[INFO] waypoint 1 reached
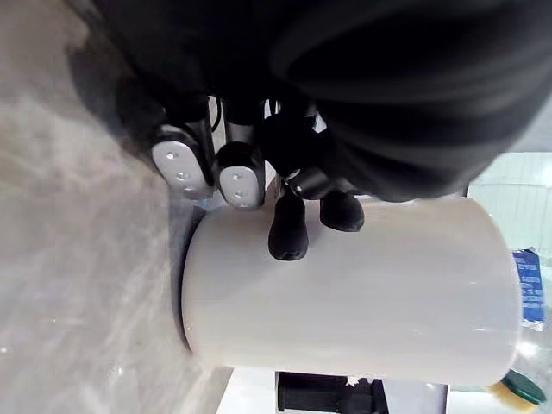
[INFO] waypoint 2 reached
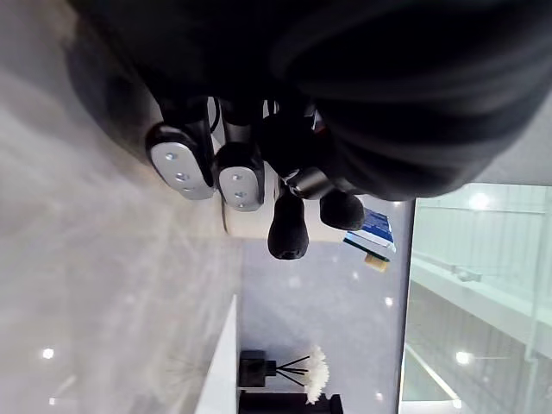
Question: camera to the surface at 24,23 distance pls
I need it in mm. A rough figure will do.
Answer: It's about 45 mm away.

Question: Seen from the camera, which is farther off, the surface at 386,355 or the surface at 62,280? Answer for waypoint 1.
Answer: I'd go with the surface at 386,355.

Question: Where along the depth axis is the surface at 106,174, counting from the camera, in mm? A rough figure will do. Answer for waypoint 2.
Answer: Maybe 70 mm.

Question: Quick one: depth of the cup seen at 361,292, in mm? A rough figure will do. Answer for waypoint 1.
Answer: 98 mm, roughly.

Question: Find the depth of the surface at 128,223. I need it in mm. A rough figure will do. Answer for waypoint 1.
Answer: About 70 mm from the camera.

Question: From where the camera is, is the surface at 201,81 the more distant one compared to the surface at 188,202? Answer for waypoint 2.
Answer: No.

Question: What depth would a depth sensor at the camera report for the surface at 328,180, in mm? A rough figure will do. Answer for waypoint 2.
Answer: Roughly 79 mm from the viewpoint.

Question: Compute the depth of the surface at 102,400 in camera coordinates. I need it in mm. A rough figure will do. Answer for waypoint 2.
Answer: I'd estimate 70 mm.

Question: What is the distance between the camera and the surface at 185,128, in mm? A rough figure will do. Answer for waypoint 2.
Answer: Depth: 87 mm.

